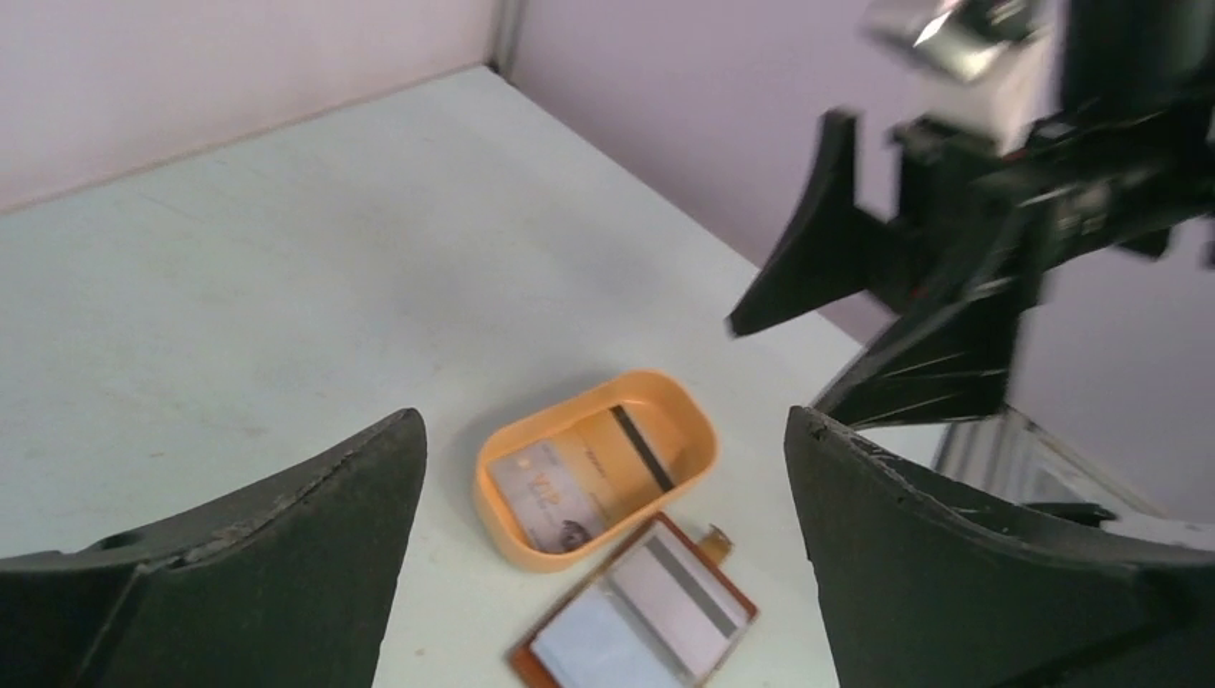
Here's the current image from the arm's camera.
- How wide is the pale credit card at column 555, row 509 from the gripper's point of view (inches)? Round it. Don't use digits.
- Two inches.
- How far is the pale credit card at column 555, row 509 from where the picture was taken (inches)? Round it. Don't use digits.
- Eighteen inches.
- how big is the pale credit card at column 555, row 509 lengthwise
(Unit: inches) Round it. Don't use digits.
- Three inches.
